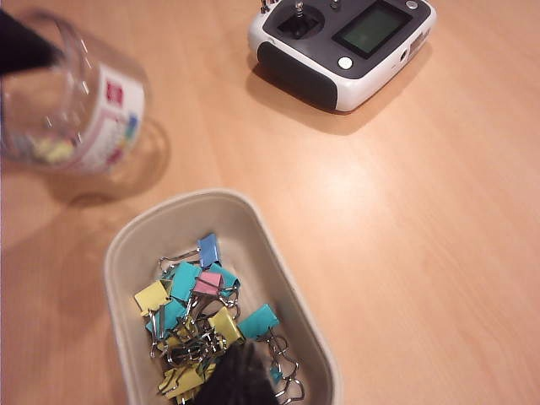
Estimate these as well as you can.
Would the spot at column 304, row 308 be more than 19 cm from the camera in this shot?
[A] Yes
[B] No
A

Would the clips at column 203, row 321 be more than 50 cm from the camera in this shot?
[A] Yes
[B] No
B

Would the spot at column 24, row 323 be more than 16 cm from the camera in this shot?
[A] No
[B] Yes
B

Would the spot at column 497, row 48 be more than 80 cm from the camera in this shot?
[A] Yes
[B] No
B

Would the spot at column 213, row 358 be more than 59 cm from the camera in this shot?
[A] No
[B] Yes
A

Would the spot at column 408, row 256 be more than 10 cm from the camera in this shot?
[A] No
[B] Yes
B

